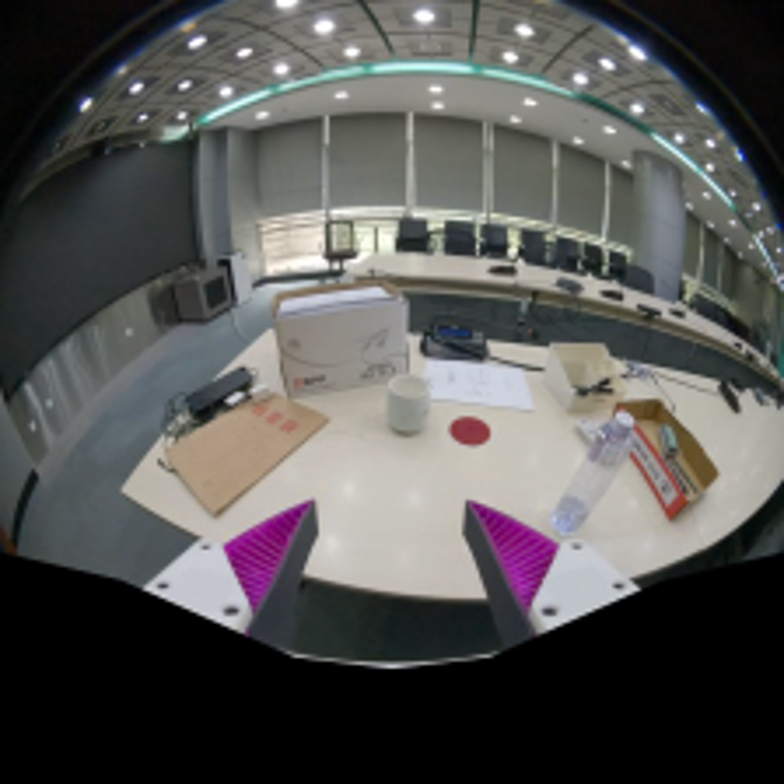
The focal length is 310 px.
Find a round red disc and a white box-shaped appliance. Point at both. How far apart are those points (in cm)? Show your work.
Round red disc: at (470, 432), depth ≈ 65.1 cm
White box-shaped appliance: at (348, 337), depth ≈ 70.1 cm
Offset across the image ≈ 34.8 cm
Depth offset = 70.1 - 65.1 = 5.0 cm
Total distance = √(offset across the image² + depth offset²) = √(34.8² + 5.0²) = 35.2 cm
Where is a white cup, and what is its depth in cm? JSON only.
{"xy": [407, 397], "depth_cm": 58.9}
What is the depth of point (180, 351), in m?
2.92
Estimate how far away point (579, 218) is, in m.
4.34
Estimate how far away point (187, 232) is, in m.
3.10
